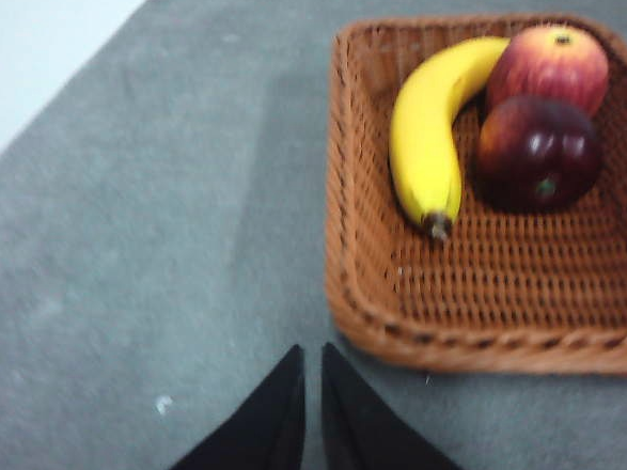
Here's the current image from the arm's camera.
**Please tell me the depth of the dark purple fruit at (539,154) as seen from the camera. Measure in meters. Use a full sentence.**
The distance between the lens and the dark purple fruit at (539,154) is 0.251 m.

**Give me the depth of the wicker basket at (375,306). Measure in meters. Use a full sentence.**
From where the picture was taken, the wicker basket at (375,306) is about 0.182 m away.

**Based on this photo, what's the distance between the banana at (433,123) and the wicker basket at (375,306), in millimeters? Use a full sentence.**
As the crow flies, the banana at (433,123) to the wicker basket at (375,306) is 147 mm.

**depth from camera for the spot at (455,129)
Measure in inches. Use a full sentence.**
The distance from the camera to the spot at (455,129) is 13.8 in.

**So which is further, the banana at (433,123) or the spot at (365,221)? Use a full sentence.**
When the banana at (433,123) and the spot at (365,221) are compared by camera distance, the farther is the banana at (433,123).

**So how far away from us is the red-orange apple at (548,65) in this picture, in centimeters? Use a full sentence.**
The estimated depth of the red-orange apple at (548,65) from the camera is 28.6 cm.

